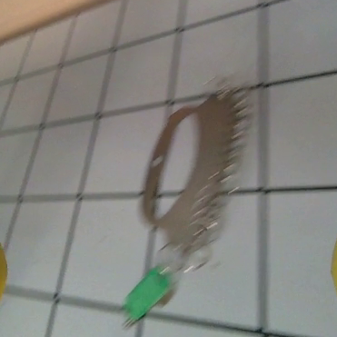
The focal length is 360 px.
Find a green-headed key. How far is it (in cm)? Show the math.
Pixel: (146, 294)
Edges: (126, 316), (166, 272)
Size in pixels = √((166 − 126)² + (316 − 272)²) = 59 px
True size ≈ 5.0 cm
Depth = focal length × true size / size in pixels = 360 × 5.0 / 59 = 30.5 cm
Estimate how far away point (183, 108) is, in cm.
36.9
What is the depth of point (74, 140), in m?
0.43
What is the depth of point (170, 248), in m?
0.30
